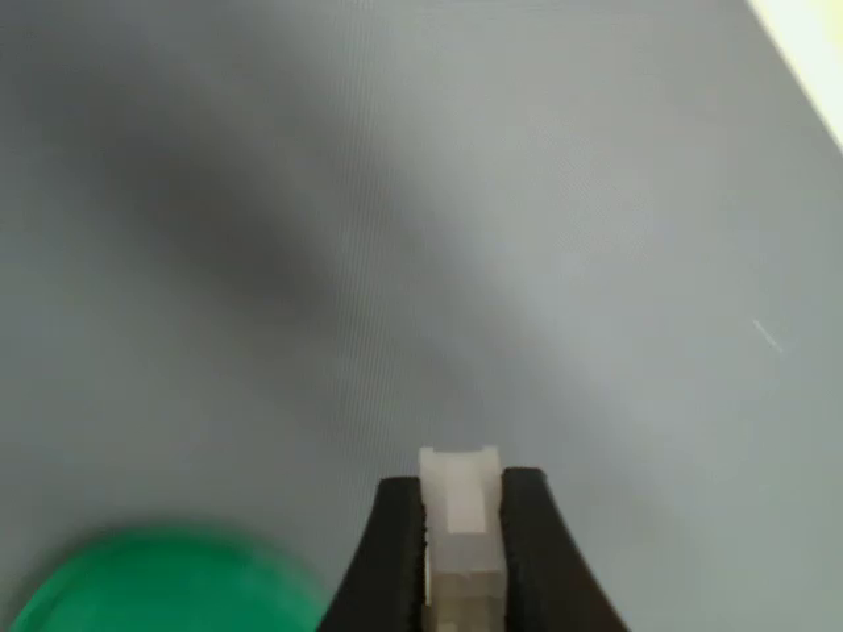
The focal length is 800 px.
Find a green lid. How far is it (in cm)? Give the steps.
Pixel: (160, 579)
Edge pixels: (48, 580), (306, 580)
Size in the image = 306 − 48 = 258 px
Physical size ≈ 6.8 cm
Distance from the camera = focal length × physical size / size in the image = 800 × 6.8 / 258 = 21.1 cm
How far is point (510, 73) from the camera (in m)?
0.173
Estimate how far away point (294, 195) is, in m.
0.180
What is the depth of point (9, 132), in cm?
17.2
